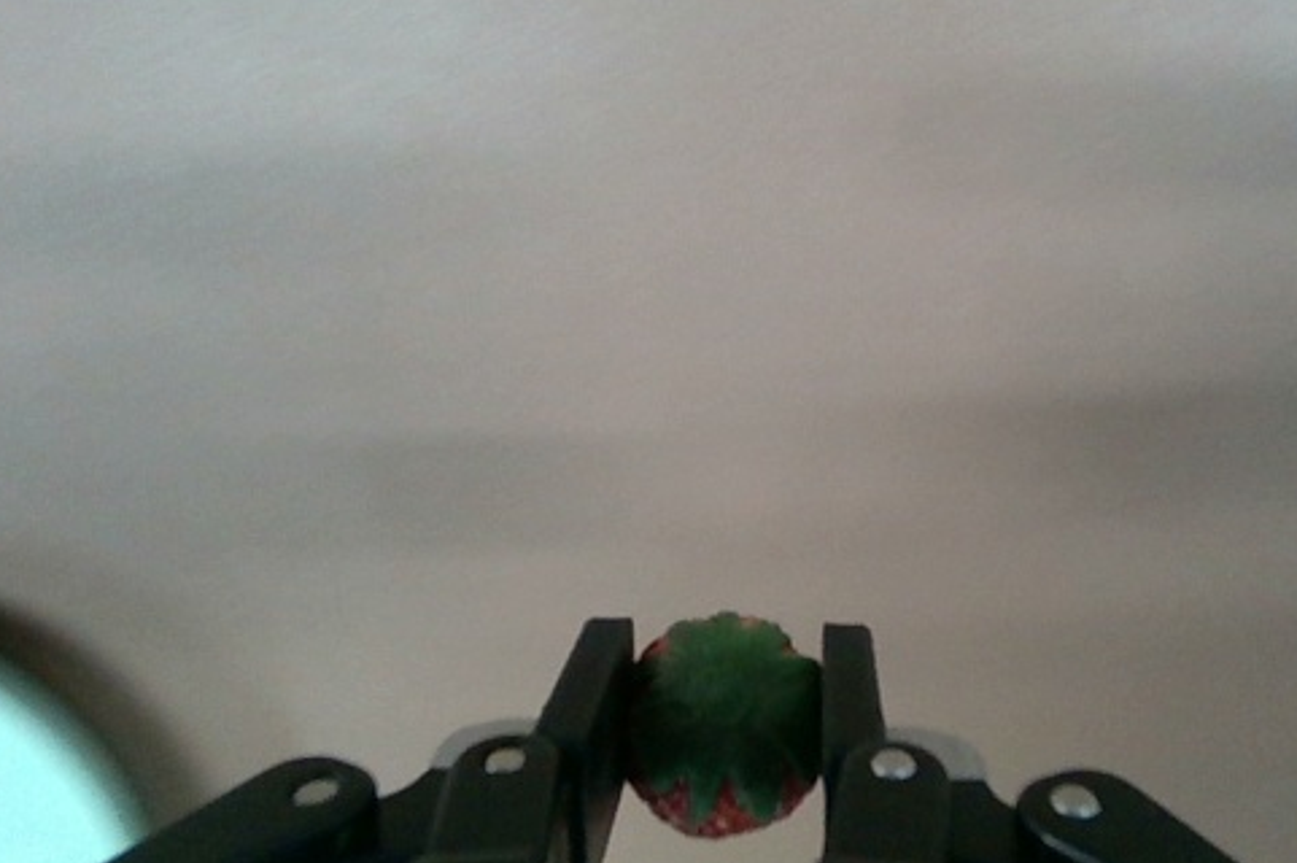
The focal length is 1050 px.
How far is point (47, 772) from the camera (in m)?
0.335
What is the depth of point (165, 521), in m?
0.316
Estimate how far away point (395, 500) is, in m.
0.310
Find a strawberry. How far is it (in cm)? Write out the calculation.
Pixel: (724, 694)
Edge pixels: (722, 613), (722, 834)
Apparent span = 834 − 613 = 221 px
Physical span ≈ 3.0 cm
Depth = focal length × physical span ÷ apparent span = 1050 × 3.0 ÷ 221 = 14.3 cm
